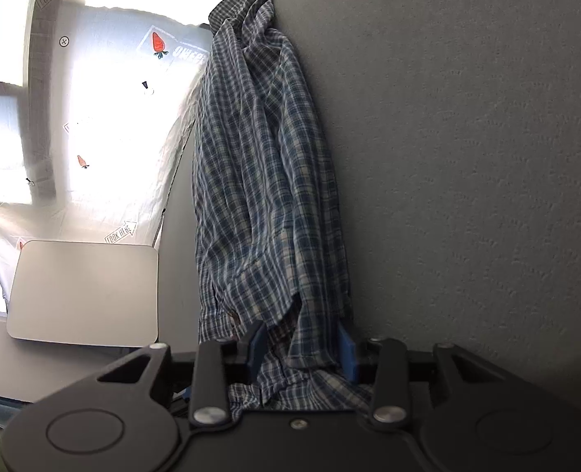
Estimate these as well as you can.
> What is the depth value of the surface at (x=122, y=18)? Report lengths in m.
0.47
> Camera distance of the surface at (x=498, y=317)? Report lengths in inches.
3
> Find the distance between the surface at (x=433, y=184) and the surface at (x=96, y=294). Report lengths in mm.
1054
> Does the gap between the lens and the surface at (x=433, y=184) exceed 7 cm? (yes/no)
Yes.
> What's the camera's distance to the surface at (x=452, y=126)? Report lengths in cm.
11
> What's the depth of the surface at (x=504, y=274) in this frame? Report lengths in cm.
8
